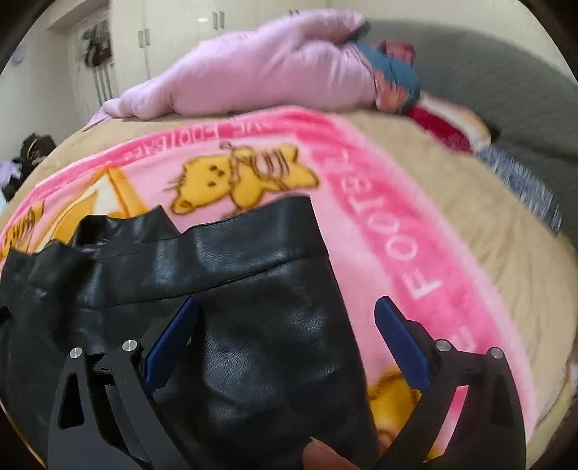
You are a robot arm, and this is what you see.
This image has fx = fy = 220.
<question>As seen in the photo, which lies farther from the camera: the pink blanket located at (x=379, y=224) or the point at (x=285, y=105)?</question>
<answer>The point at (x=285, y=105).</answer>
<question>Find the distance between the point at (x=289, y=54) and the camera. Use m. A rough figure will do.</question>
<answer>~0.45 m.</answer>
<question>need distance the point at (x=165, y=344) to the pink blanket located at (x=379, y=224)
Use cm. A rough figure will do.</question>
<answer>~23 cm.</answer>
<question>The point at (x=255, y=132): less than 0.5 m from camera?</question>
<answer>Yes.</answer>
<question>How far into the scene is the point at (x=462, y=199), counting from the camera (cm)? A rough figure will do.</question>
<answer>~30 cm.</answer>
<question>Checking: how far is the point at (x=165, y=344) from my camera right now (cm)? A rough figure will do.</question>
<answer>~7 cm.</answer>
